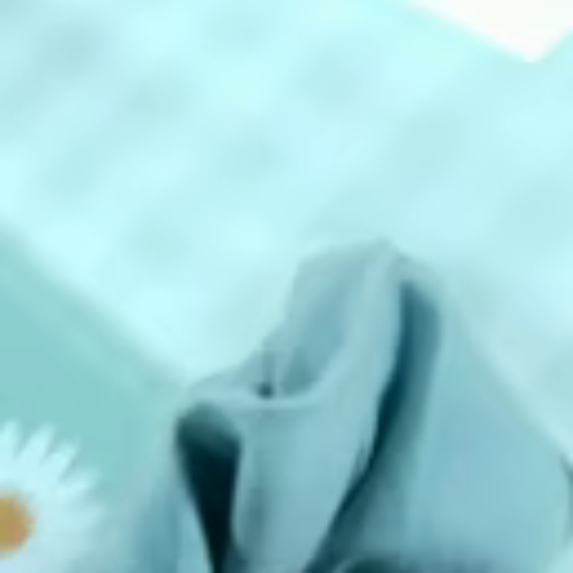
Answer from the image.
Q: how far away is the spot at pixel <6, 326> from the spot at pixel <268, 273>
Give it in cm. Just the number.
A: 15.9
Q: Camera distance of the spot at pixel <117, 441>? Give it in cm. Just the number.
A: 54.8
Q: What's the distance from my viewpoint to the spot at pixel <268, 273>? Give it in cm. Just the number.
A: 57.3
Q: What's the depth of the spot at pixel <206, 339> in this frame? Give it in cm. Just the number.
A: 56.3
